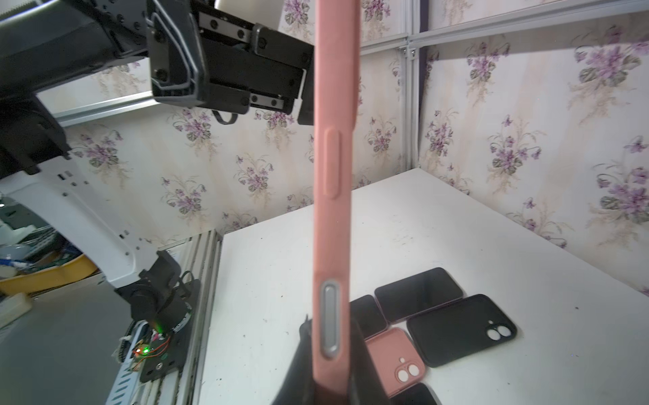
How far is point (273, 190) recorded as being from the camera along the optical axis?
76.4 centimetres

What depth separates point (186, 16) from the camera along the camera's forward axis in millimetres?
136

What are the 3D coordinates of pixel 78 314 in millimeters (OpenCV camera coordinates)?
(-599, 254, 542)

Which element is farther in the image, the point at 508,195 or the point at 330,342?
the point at 508,195

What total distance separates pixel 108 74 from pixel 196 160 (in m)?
0.245

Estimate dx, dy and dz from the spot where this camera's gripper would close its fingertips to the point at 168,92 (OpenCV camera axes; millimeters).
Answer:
(-111, -121, 64)

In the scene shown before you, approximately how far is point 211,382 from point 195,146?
530 mm

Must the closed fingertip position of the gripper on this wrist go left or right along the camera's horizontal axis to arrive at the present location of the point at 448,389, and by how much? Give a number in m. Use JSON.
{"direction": "right", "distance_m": 0.162}

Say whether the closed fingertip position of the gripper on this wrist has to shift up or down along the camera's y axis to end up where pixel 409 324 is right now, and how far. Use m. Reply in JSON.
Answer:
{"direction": "down", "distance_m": 0.144}

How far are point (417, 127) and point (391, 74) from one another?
0.185 m

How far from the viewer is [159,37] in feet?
0.494

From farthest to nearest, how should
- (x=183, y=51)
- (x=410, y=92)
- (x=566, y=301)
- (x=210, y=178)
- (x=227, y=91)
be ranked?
(x=410, y=92) → (x=210, y=178) → (x=566, y=301) → (x=227, y=91) → (x=183, y=51)

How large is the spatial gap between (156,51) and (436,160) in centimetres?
78.0

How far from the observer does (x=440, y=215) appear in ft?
1.958

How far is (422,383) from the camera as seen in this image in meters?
0.310

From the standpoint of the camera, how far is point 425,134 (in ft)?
2.642

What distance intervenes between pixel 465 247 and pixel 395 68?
546mm

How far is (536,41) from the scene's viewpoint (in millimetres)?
455

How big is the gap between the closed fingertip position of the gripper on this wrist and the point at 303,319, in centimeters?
37.4

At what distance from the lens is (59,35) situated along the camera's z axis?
0.726 ft

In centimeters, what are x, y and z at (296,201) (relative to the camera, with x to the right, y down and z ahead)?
(-11.5, 0.4, 80.7)

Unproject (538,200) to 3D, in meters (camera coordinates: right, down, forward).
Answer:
(0.462, 0.001, 0.502)

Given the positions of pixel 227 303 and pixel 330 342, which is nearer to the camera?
pixel 330 342

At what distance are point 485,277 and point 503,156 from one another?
30.2cm

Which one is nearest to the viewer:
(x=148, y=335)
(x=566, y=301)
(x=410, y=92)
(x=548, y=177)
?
(x=566, y=301)

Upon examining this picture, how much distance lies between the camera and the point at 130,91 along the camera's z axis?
1.792 ft

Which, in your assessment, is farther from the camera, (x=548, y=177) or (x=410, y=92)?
(x=410, y=92)
